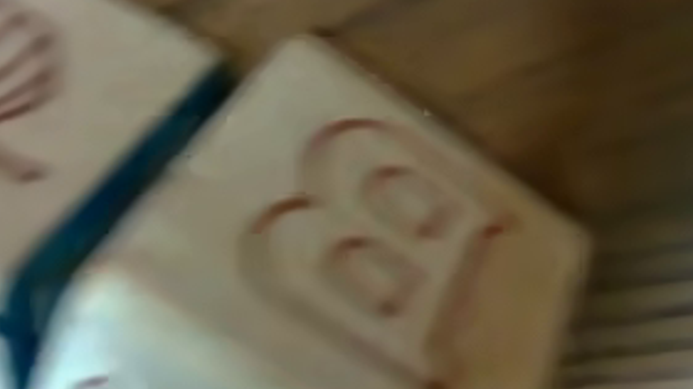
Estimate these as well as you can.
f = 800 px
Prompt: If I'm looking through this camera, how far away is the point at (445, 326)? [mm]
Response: 60 millimetres.

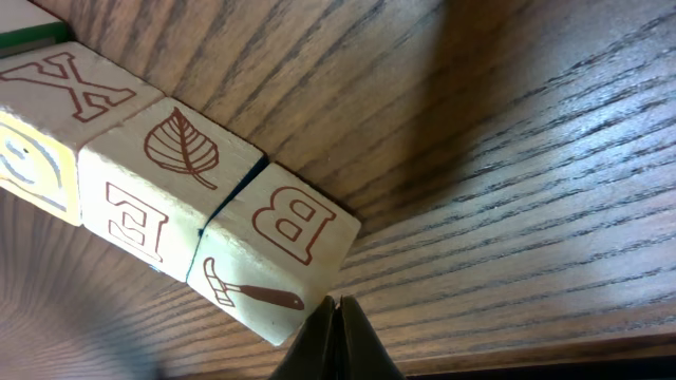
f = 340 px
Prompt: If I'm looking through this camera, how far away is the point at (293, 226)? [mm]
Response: 88 millimetres.

